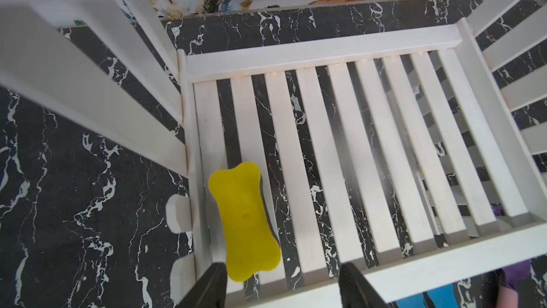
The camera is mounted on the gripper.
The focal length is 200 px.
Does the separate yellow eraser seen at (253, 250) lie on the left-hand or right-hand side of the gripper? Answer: left
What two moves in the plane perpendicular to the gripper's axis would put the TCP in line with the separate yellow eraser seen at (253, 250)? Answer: It's 0.8 in to the left and 0.8 in down.
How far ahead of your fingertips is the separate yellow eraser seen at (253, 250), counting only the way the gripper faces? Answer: About 1.2 in along the axis.
